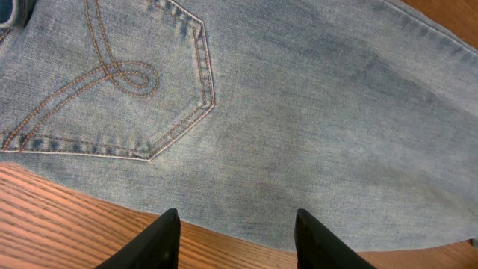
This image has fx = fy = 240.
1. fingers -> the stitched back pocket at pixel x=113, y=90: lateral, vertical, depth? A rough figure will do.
Relative to the jaws and in their own frame, the stitched back pocket at pixel x=113, y=90 is 95 mm left, 23 mm up and 108 mm forward.
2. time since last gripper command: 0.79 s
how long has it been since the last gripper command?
it's been 0.79 s since the last gripper command.
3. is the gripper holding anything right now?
no, its two black fingers are open with nothing held between them.
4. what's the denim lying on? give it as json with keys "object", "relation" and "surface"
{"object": "denim", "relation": "on", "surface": "wooden surface"}
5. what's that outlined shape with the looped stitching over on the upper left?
a jeans pocket
